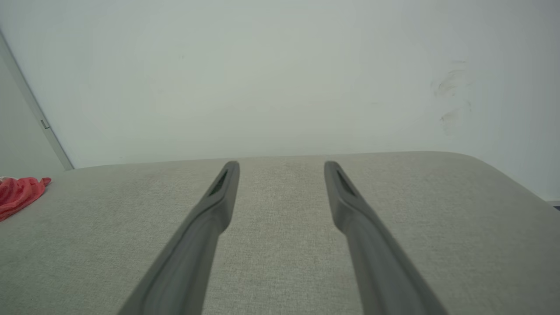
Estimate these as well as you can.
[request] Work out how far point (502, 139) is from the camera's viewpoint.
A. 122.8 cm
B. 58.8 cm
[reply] B
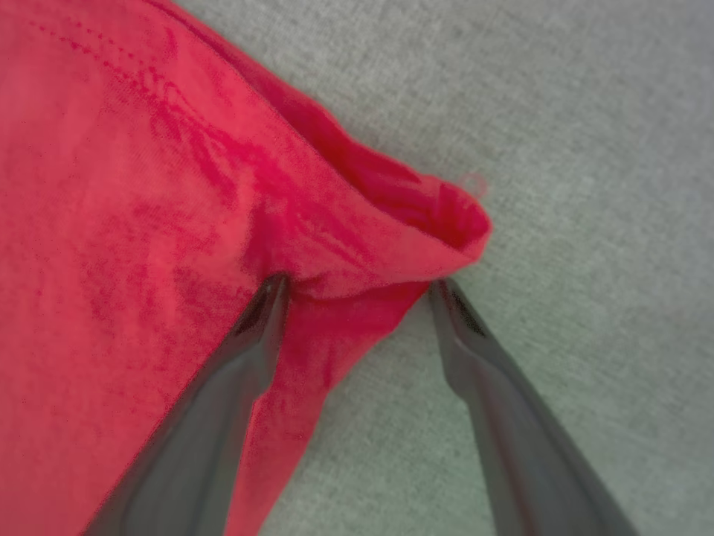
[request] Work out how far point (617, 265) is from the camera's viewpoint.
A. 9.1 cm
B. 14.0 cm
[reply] A
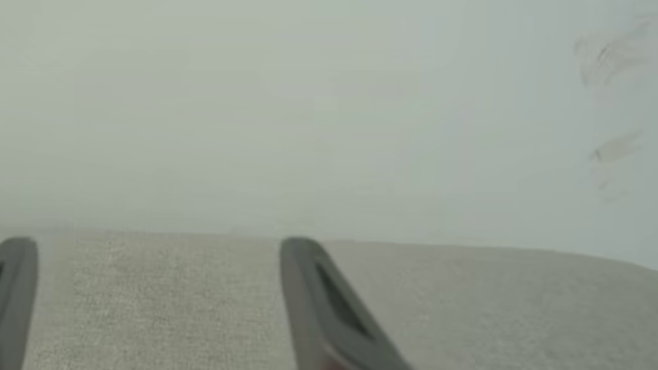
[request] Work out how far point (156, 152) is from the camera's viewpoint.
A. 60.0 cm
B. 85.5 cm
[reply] A
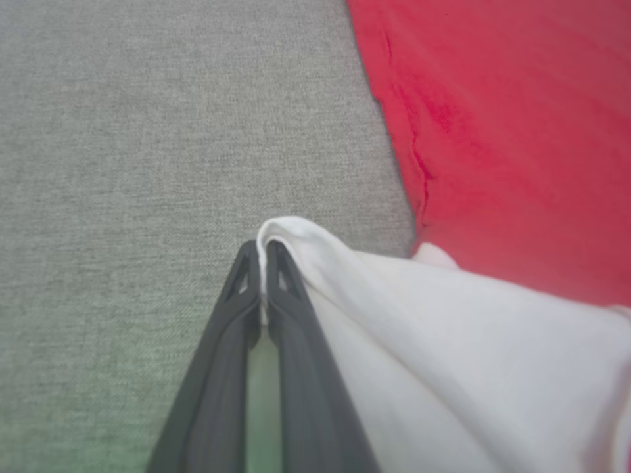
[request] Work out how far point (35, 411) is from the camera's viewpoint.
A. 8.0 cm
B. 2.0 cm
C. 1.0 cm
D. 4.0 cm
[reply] A
